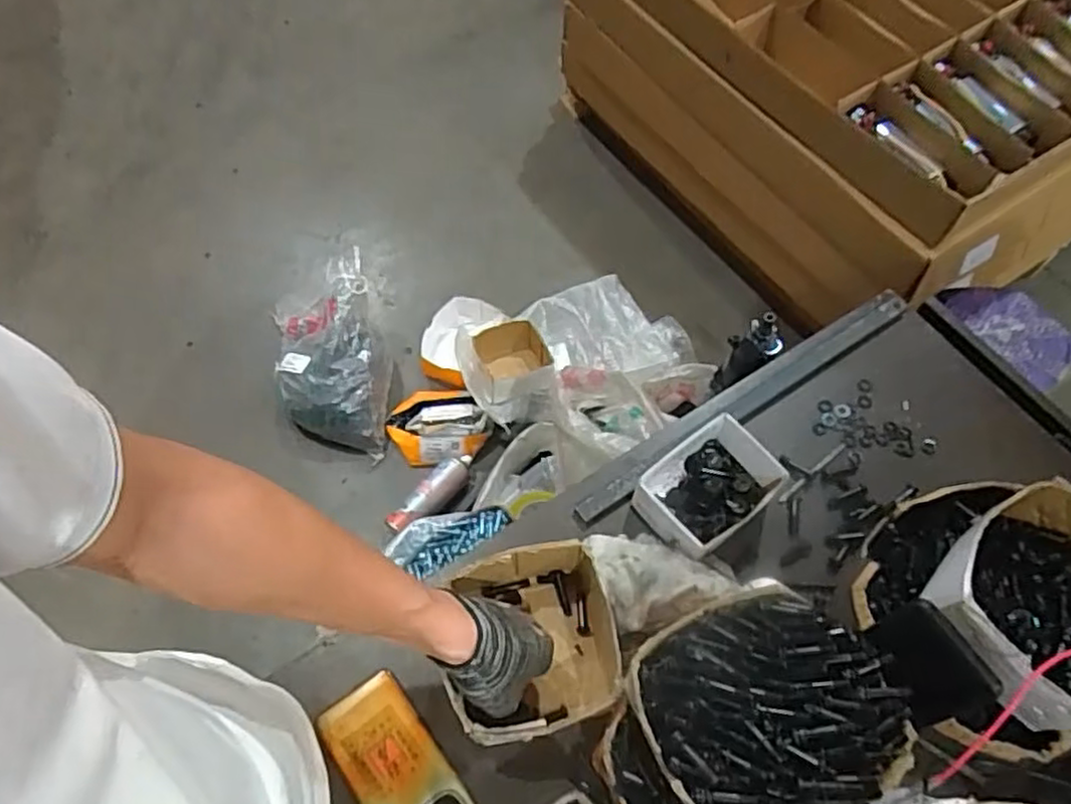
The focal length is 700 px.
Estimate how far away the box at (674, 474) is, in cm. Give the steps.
Endpoints: (653, 533), (759, 442)
True size ≈ 13.5 cm
Size in the image = √((759 − 653)² + (533 − 442)²) = 140 px
Depth = focal length × true size / size in the image = 700 × 13.5 / 140 = 67.5 cm
